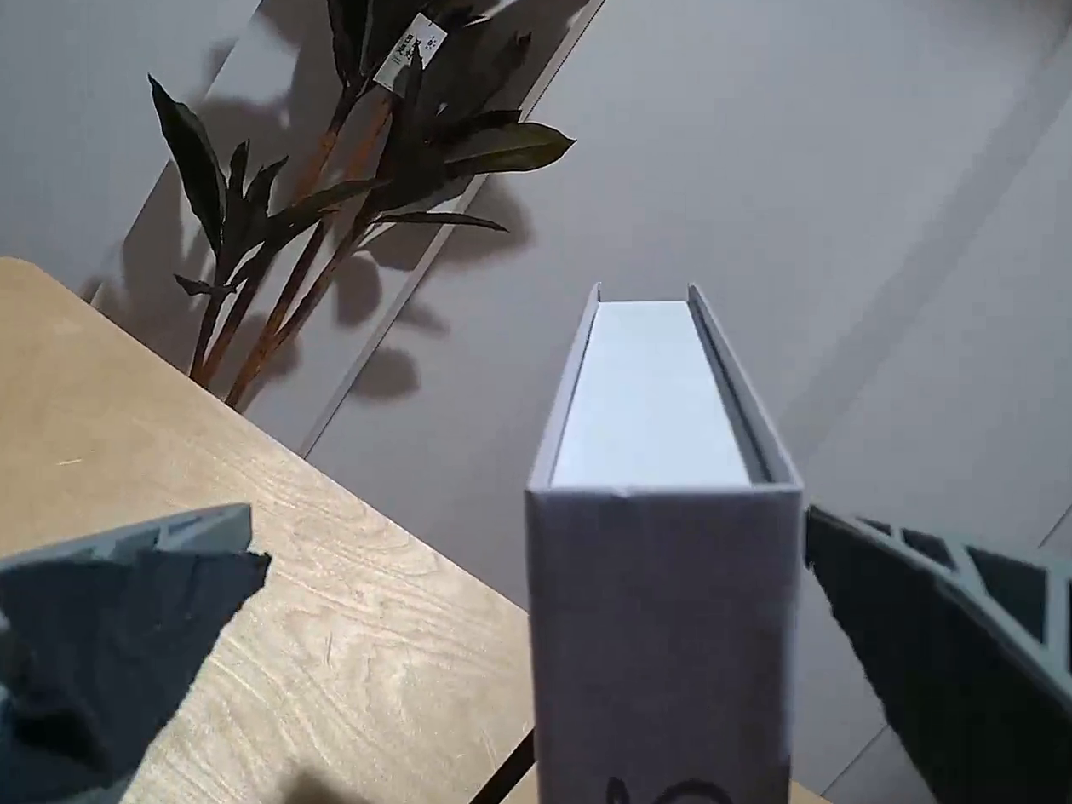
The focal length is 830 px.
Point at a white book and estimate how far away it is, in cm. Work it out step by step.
Location: (666, 514)
Edges: (536, 709), (791, 709)
Apparent size = 791 - 536 = 255 px
Actual size ≈ 2.8 cm
Depth = focal length * actual size / apparent size = 830 * 2.8 / 255 = 9.1 cm
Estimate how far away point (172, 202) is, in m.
1.50
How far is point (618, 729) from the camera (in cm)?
9.0
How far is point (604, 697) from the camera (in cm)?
9.0
